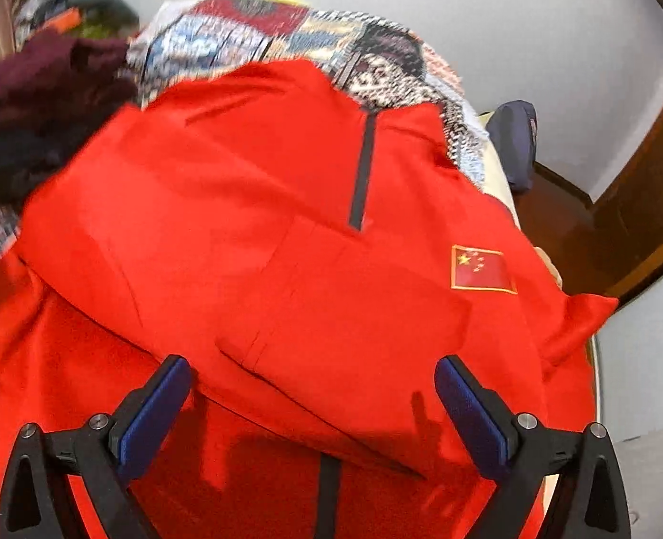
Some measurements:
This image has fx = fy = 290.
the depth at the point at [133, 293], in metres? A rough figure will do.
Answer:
0.14m
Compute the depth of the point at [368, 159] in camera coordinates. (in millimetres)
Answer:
255mm
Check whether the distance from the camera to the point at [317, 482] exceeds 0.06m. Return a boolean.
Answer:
true
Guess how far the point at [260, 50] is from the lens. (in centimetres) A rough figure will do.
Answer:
45cm
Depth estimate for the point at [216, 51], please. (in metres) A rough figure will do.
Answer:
0.42m
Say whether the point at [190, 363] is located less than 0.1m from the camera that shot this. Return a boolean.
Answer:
false
